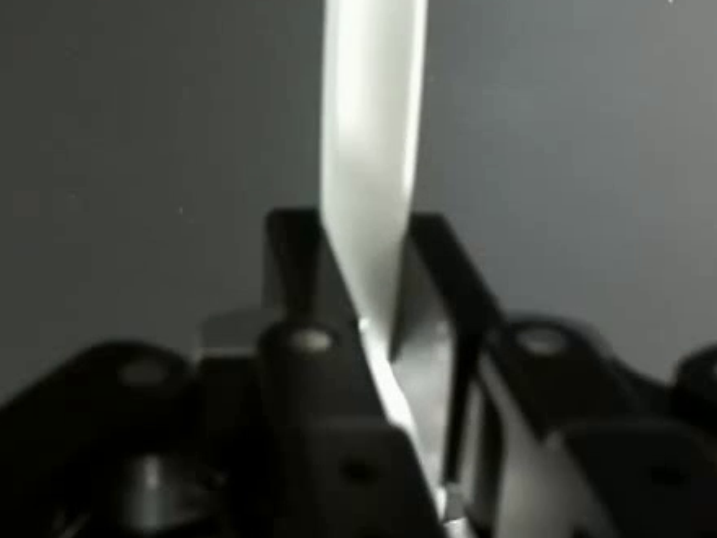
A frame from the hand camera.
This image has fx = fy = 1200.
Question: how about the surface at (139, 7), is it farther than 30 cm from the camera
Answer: yes

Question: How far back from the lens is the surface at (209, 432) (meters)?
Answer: 0.122 m

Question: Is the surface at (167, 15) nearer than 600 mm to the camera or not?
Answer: yes

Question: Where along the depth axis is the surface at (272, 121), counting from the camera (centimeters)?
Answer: 43.4 cm

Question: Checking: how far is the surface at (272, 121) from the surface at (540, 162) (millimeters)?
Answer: 99 mm

